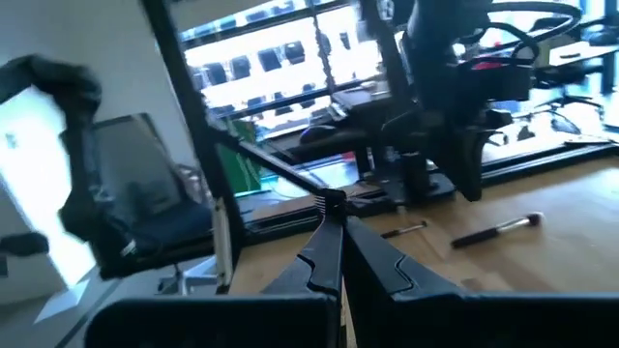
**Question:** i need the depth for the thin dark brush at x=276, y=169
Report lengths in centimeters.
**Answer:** Approx. 56.7 cm

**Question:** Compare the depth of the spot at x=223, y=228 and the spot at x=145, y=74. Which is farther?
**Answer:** The spot at x=145, y=74

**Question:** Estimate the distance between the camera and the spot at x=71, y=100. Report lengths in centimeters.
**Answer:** Approx. 61.6 cm

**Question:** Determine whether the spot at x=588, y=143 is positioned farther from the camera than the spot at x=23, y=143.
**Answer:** No

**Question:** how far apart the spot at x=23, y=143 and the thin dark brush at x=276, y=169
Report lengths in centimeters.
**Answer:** Approx. 240.8 cm

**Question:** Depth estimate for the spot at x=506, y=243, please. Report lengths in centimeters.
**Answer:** Approx. 43.0 cm

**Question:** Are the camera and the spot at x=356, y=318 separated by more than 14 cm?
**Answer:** No

